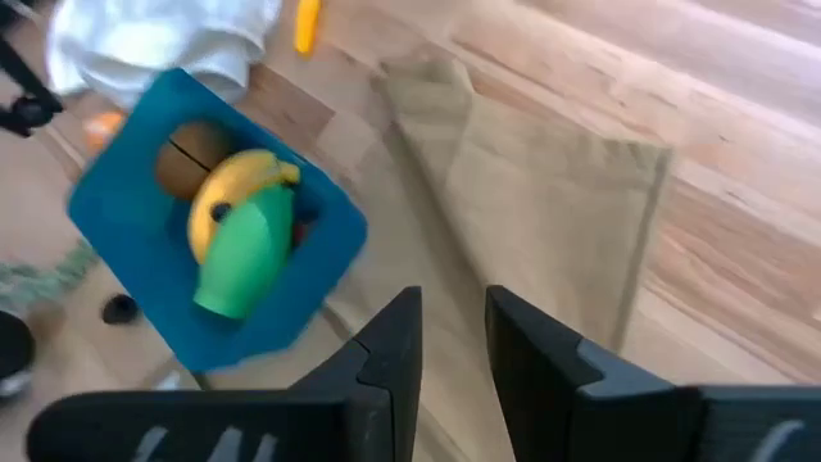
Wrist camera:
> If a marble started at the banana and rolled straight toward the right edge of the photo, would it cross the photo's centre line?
Yes
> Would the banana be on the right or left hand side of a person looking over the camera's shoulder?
Left
